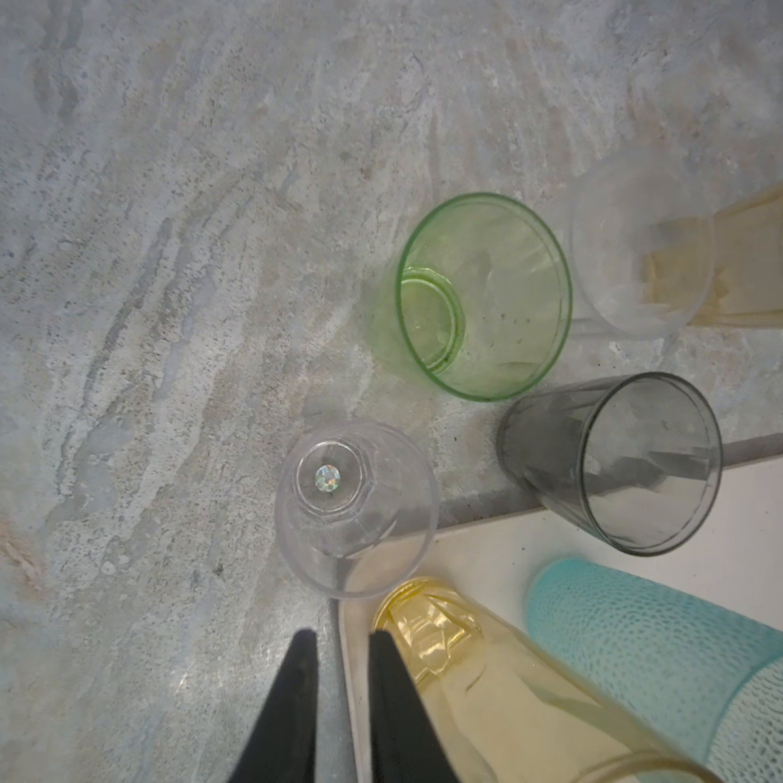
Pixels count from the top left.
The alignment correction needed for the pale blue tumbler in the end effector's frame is 13.6cm to the right and 6.2cm down.
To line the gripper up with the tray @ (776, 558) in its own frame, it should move 29.1cm to the right and 13.7cm down.
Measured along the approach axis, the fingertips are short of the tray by 15.7cm.
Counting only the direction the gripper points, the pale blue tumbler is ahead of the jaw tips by 2.6cm.
